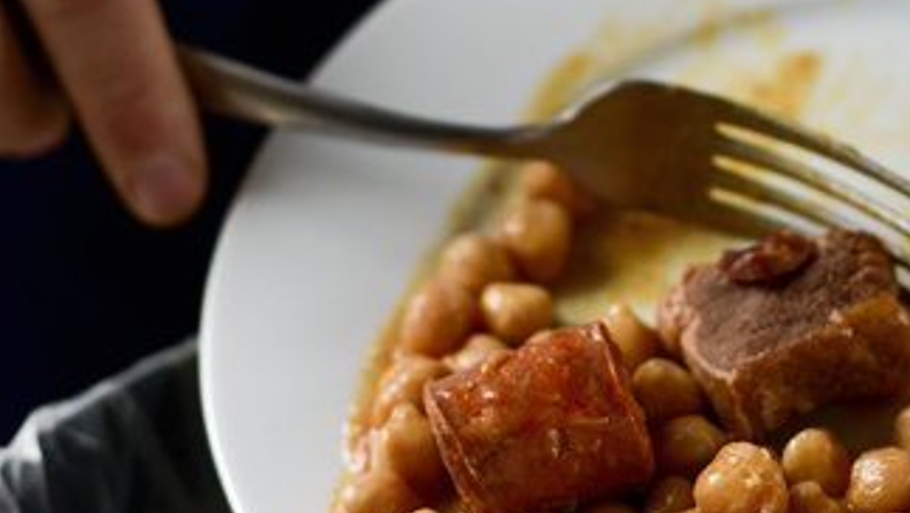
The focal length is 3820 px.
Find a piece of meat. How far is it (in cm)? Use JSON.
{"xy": [795, 328], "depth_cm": 66.5}
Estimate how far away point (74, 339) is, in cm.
83.6
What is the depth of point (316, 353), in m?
0.69
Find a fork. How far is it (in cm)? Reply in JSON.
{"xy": [632, 156], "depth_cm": 71.6}
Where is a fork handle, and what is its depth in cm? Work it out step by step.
Pixel: (339, 111)
Edge pixels: (184, 74), (539, 153)
Size in pixels = √((539 - 184)² + (153 - 74)²) = 364 px
True size ≈ 6.8 cm
Depth = focal length × true size / size in pixels = 3820 × 6.8 / 364 = 71.4 cm
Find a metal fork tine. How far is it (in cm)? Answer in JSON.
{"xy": [821, 147], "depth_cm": 70.2}
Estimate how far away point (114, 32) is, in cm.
72.2
